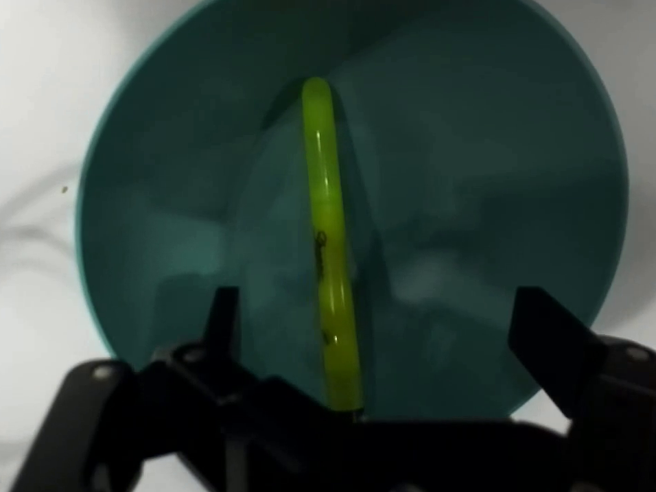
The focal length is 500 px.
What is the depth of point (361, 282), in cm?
23.3
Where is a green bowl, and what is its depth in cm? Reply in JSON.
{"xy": [484, 160], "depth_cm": 19.9}
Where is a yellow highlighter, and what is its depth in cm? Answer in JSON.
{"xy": [320, 129], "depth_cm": 19.3}
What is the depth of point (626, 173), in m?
0.16
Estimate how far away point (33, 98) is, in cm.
19.0
